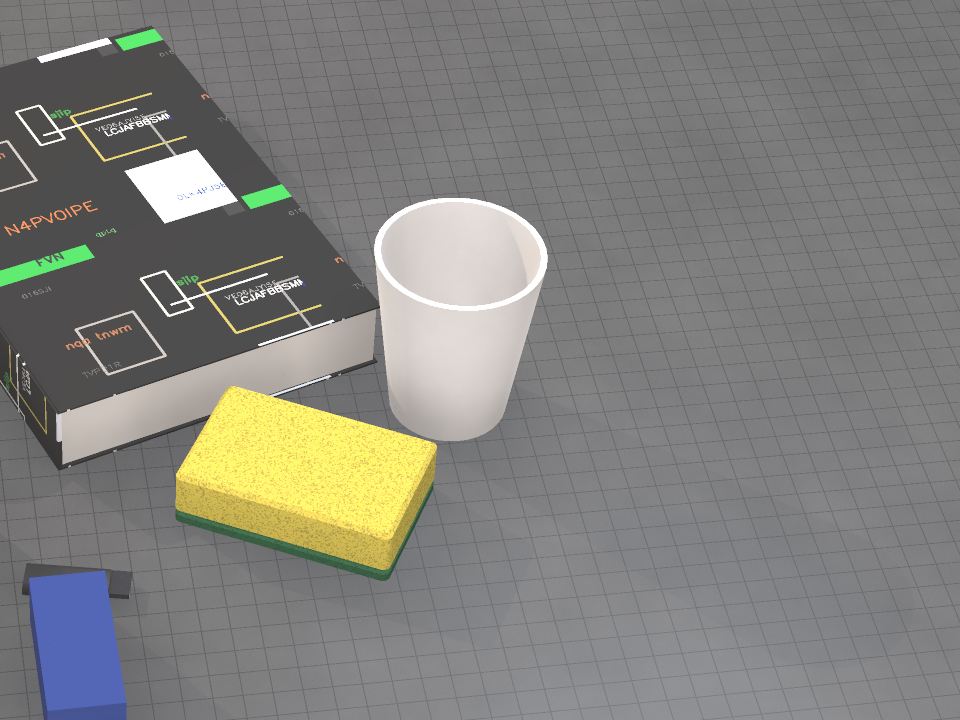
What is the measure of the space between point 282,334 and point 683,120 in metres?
0.304

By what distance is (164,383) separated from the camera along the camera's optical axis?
1408 millimetres

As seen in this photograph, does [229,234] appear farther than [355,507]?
Yes

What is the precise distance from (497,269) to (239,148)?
6.60 inches

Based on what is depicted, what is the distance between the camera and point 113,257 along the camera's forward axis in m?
1.461

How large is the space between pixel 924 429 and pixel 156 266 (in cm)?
37.0

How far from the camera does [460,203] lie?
142.4 cm

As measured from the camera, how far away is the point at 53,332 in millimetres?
1419

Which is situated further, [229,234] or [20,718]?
[229,234]

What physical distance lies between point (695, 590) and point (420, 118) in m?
0.352

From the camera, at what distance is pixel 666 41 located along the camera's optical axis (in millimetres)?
1681

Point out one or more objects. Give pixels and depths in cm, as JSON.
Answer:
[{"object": "block", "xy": [76, 648], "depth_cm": 129.0}, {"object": "cup", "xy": [454, 345], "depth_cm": 138.6}]

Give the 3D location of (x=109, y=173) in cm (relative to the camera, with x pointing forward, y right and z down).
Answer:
(150.6, -17.9, -9.0)

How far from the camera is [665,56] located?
1.671 m

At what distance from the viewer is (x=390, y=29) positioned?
167.0cm

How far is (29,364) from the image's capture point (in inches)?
55.20

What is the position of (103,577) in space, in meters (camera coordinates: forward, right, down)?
(1.321, -0.160, 0.092)

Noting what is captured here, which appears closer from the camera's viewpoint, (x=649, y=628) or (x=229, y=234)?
(x=649, y=628)
